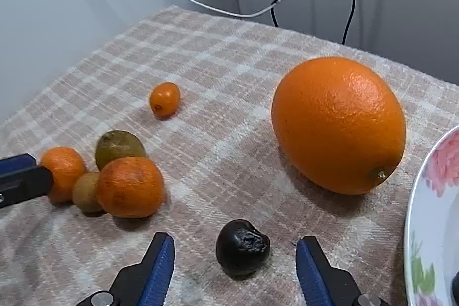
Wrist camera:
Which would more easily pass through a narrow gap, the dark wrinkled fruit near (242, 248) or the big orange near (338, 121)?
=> The dark wrinkled fruit.
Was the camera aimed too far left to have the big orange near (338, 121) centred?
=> Yes.
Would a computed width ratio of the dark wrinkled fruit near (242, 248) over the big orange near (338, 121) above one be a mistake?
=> Yes.
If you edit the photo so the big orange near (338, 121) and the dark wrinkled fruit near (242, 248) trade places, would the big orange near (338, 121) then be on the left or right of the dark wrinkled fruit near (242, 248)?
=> Left.
